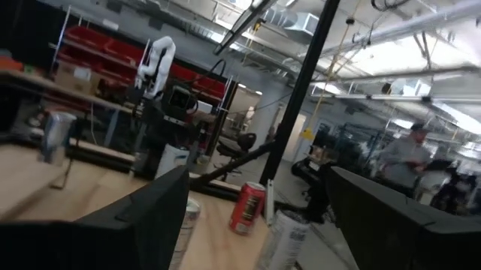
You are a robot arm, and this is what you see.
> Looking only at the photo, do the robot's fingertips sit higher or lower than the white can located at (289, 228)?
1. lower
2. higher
2
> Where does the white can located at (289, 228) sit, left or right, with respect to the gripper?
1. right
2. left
1
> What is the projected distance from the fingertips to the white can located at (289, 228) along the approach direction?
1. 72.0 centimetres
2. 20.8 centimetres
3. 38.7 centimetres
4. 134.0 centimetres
2
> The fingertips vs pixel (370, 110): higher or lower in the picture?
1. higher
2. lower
2
